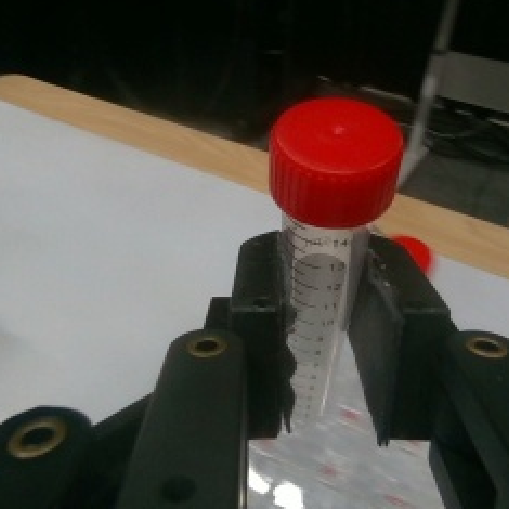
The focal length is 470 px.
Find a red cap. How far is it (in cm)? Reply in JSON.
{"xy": [334, 135], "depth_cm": 6.1}
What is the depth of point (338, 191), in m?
0.058
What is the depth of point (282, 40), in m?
1.625
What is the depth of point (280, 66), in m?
1.660
